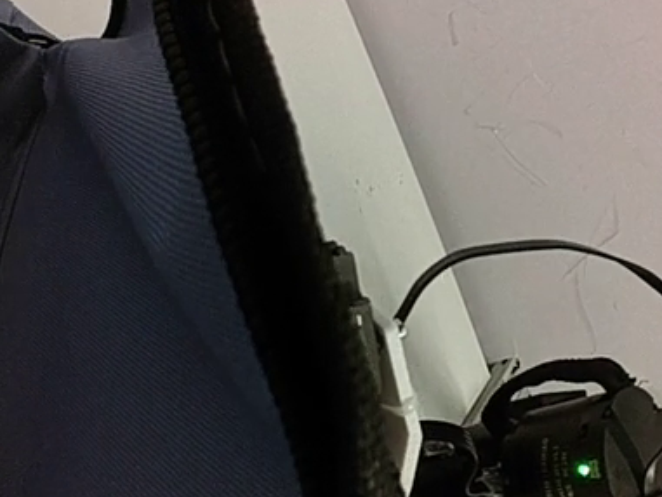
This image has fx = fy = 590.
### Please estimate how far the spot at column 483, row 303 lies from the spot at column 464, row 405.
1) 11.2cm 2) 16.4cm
2

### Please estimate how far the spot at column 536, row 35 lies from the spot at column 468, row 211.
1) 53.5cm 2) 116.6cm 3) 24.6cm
3

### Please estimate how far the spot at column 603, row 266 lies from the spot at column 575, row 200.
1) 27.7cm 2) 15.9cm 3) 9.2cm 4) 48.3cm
3

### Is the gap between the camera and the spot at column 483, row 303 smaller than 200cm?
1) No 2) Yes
2

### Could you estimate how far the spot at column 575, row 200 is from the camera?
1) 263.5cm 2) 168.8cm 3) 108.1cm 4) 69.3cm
4

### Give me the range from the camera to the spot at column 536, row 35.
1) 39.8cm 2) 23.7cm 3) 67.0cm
3

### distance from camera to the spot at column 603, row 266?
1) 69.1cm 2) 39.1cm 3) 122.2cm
1

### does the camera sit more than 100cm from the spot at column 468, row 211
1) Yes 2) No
2

